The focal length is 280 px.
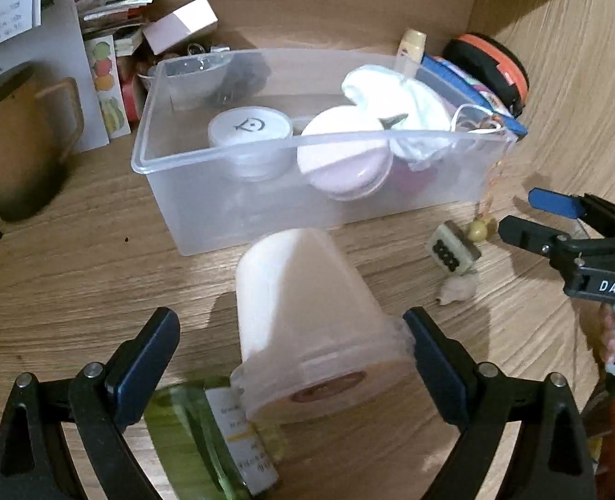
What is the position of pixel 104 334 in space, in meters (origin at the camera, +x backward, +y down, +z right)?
(-0.122, 0.049, -0.110)

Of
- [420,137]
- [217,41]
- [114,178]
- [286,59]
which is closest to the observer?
[420,137]

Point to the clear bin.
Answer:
(162, 163)

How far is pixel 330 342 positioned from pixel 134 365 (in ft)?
0.195

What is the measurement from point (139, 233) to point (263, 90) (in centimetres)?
17.8

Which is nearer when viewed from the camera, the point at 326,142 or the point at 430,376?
the point at 430,376

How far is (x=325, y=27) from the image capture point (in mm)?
299

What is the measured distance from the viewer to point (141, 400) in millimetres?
68

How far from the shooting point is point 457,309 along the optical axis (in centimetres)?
16.4

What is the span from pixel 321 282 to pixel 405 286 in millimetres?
91

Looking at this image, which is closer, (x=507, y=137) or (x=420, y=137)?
(x=420, y=137)

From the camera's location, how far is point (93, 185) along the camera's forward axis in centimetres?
18.3

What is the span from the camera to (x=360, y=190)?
165 millimetres

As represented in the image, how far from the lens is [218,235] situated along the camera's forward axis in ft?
0.511

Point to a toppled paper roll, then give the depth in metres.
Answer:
(309, 321), 0.087 metres

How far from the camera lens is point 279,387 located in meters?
0.074

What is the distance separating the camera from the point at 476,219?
0.718ft

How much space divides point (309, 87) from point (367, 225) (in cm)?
16.1

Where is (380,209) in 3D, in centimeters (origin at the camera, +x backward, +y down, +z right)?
(-19.3, -2.8, 5.1)
